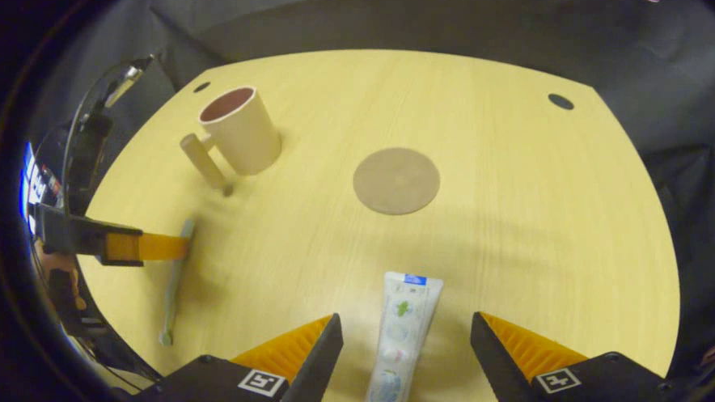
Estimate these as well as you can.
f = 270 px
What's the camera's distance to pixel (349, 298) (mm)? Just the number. 194
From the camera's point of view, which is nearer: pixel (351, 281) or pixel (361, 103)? pixel (351, 281)
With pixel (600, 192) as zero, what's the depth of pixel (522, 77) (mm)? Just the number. 190
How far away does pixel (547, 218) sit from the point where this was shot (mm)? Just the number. 202
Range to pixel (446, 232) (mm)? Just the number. 213
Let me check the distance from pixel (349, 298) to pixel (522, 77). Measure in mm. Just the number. 525
